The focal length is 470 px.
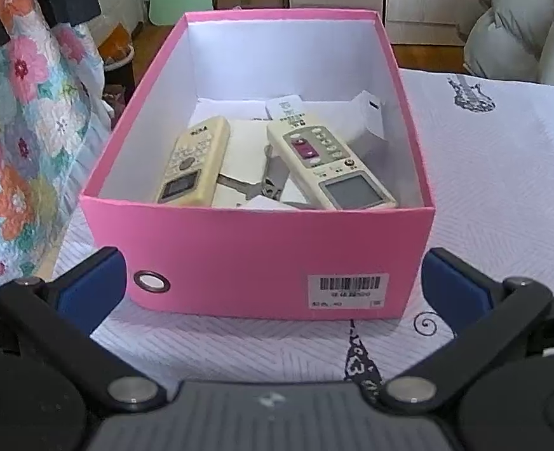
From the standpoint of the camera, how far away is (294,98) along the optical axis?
1.678 ft

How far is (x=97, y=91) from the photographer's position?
1321 millimetres

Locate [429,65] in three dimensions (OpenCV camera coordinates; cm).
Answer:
(70.9, -71.2, 201.0)

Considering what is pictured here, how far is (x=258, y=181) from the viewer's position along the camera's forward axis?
0.405 meters

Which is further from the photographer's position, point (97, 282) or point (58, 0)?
point (58, 0)

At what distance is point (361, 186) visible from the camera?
0.353 meters

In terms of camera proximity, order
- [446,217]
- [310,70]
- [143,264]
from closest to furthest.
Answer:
[143,264] → [446,217] → [310,70]

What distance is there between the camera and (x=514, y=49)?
3.336 ft

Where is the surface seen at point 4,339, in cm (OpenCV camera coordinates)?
(-5.7, 2.7, 8.8)

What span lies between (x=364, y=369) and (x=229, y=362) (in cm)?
8.8

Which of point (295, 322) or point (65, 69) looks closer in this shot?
point (295, 322)

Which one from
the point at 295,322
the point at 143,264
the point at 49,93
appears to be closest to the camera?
the point at 143,264

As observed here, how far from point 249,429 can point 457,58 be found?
2306mm

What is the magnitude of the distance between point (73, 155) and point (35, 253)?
308 mm

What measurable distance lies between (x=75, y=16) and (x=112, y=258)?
0.956 meters

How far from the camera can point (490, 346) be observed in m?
0.072

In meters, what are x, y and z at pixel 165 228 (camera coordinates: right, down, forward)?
(-0.064, 0.003, 0.268)

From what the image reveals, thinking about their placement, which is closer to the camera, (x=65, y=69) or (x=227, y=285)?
(x=227, y=285)

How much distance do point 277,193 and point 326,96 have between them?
0.602 feet

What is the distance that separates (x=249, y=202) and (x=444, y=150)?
214 millimetres

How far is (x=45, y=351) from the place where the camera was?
0.071 metres

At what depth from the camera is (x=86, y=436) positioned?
0.176ft

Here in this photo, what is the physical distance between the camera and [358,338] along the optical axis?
12.49 inches
